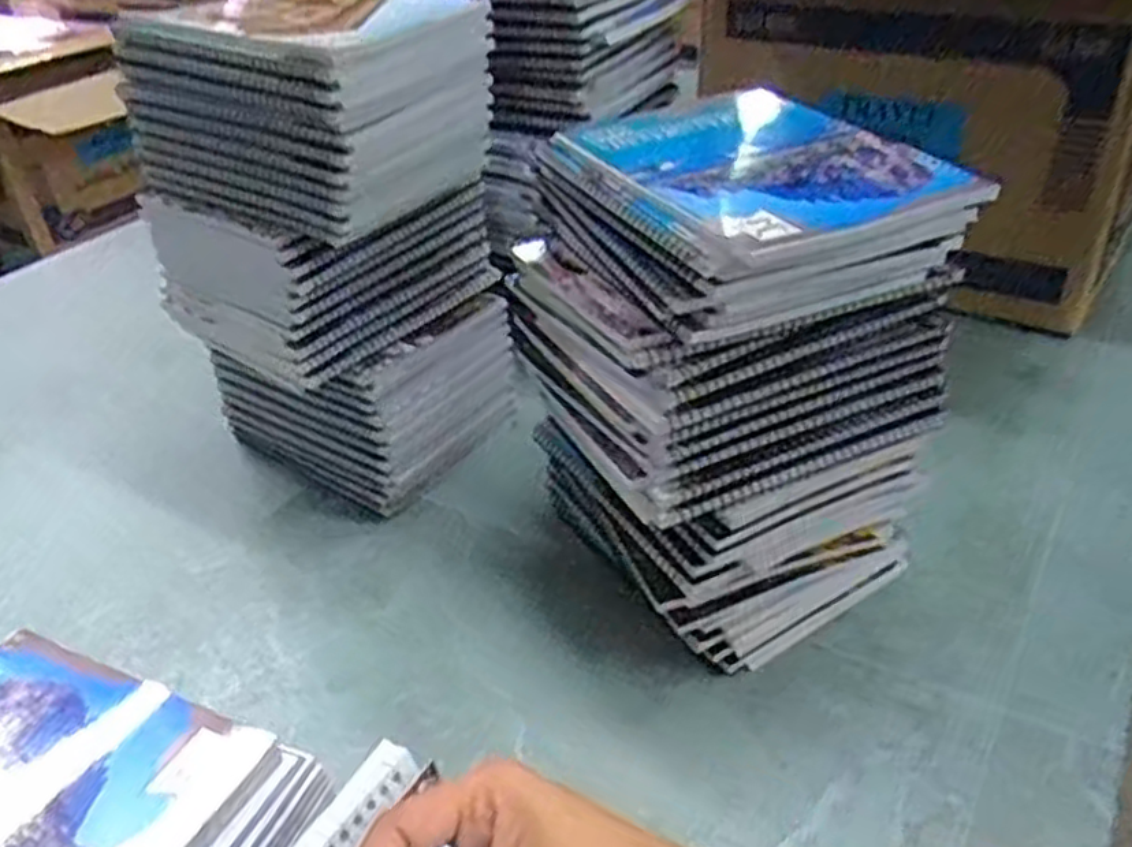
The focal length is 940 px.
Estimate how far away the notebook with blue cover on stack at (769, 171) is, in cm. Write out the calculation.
Opposite edges: (543, 155), (997, 194)
Actual size ≈ 23.8 cm
Size in the image = √((997 - 543)² + (194 - 155)²) = 456 px
Depth = focal length × actual size / size in the image = 940 × 23.8 / 456 = 49.1 cm
